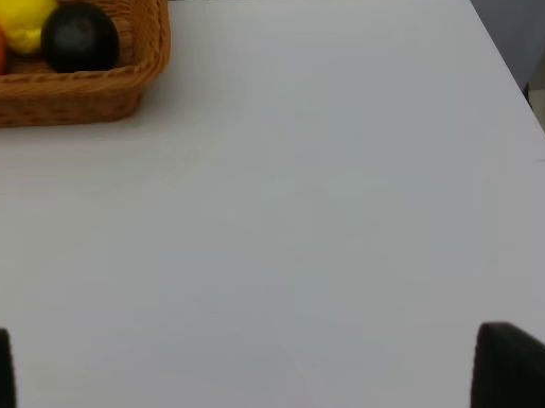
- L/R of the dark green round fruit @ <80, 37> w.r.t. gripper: Left
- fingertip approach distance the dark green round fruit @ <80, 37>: 42.2 centimetres
